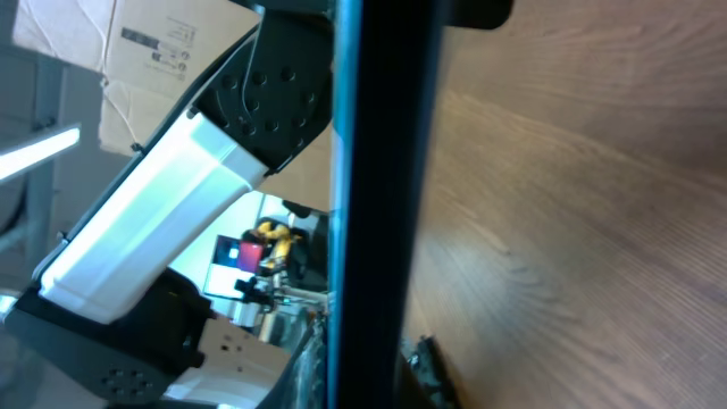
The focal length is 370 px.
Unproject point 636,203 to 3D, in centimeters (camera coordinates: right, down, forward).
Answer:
(25.5, 0.1, 33.6)

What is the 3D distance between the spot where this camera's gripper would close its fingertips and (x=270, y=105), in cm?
13.5

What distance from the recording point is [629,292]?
1.049 feet

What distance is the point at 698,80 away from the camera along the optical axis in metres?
0.315

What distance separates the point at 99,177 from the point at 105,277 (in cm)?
389.9

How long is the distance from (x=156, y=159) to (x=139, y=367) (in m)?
0.169

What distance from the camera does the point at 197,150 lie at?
0.679ft

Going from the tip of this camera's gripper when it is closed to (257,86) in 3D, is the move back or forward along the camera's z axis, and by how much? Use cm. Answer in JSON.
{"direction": "forward", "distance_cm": 8.9}

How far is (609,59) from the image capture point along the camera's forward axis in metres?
0.412

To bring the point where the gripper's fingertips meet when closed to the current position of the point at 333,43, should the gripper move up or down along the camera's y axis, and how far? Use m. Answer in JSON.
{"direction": "up", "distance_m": 0.110}

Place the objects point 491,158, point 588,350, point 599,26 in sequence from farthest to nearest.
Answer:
point 491,158, point 599,26, point 588,350

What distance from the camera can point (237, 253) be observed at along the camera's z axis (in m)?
2.817

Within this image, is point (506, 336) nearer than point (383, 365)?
No

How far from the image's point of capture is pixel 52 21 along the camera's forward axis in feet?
2.256

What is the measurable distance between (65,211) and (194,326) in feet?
13.482

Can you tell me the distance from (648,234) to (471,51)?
54.4 centimetres

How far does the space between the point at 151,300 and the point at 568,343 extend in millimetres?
387

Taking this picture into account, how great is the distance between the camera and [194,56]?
752mm

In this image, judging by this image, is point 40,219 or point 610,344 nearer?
point 610,344

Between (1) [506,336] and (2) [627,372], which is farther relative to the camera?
(1) [506,336]

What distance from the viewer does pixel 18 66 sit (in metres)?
2.792

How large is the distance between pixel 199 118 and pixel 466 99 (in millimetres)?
616

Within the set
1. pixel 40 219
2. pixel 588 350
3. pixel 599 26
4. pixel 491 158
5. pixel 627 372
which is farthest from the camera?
pixel 40 219

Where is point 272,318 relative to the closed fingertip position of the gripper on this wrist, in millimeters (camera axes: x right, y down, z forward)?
(-592, 746, 2377)

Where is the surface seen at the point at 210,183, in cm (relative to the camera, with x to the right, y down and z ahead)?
(-8.9, -1.1, 21.9)

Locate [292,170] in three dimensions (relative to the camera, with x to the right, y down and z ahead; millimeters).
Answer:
(-160, -74, 872)

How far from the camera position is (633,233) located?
1.086ft
